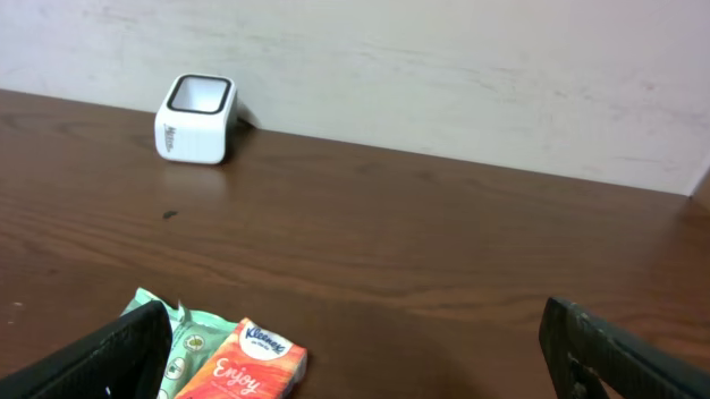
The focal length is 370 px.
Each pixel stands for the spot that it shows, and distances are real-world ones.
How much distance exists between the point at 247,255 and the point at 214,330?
113mm

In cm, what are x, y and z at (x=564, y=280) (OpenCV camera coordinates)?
(21.5, 8.3, 37.9)

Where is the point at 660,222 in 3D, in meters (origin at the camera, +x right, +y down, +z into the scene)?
(0.424, 0.032, 0.512)

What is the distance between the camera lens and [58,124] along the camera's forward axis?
523 millimetres

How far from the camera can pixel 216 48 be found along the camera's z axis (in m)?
0.55

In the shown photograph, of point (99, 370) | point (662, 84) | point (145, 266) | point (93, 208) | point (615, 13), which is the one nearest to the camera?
point (99, 370)

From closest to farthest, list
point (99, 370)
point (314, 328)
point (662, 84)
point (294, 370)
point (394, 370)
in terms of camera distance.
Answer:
point (99, 370), point (294, 370), point (394, 370), point (314, 328), point (662, 84)

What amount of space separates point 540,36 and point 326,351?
489mm

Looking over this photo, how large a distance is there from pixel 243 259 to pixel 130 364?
270 millimetres

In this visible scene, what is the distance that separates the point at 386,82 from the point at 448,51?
0.10 meters

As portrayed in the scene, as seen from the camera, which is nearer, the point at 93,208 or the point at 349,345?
the point at 349,345

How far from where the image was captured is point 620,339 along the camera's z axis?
0.07m

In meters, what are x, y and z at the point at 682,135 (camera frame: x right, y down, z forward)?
(0.488, -0.096, 0.551)

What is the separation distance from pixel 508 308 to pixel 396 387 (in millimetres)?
139

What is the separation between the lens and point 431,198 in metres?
0.49

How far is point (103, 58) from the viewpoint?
567 millimetres

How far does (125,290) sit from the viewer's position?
0.957ft

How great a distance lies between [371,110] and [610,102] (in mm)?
348

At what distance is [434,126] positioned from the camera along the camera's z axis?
1.889 feet

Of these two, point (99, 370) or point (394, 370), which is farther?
point (394, 370)

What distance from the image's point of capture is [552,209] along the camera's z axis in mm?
506

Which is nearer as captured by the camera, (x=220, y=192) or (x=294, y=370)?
(x=294, y=370)

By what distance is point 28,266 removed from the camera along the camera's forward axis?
0.982ft
